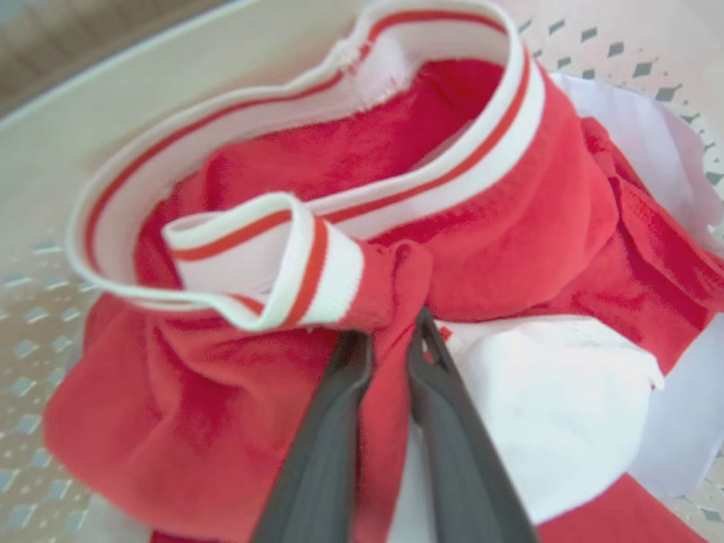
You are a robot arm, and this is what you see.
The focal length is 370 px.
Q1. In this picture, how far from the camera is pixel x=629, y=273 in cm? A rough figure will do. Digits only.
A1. 14

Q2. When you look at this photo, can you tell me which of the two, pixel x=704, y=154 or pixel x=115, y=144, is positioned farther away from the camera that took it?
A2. pixel x=704, y=154

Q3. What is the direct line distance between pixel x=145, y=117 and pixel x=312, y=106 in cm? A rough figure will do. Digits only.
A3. 5

